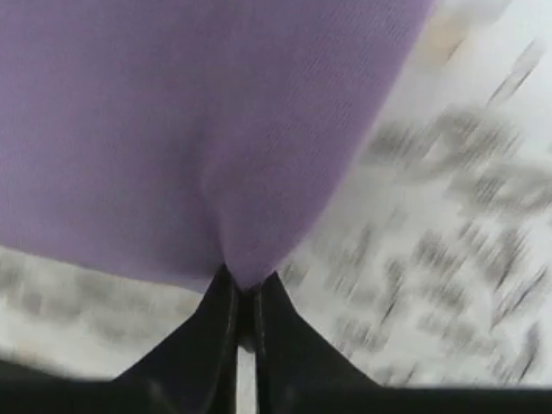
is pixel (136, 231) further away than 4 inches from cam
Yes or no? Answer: yes
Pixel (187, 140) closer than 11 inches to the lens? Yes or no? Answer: yes
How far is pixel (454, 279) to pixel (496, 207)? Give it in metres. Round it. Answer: They're about 0.03 metres apart.
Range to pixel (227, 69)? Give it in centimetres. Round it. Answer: Maybe 12 centimetres.
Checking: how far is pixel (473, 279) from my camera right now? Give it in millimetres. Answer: I'd say 165 millimetres.
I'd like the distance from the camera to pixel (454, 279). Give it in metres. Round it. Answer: Somewhere near 0.17 metres.
